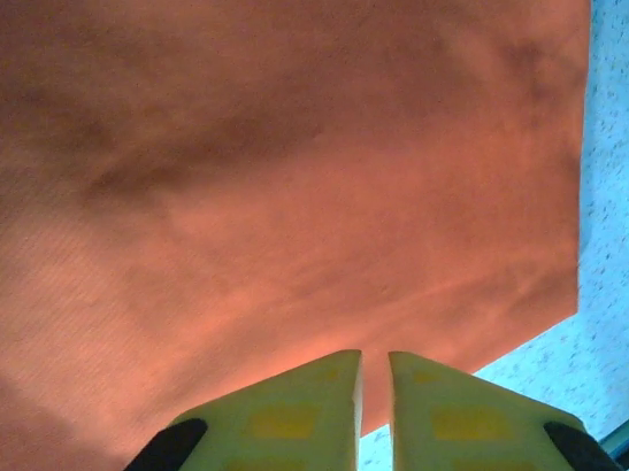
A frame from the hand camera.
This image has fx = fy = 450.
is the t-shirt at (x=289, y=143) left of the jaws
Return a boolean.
true
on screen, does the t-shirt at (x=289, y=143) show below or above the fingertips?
above
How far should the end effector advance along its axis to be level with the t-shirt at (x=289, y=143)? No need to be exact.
around 3 in
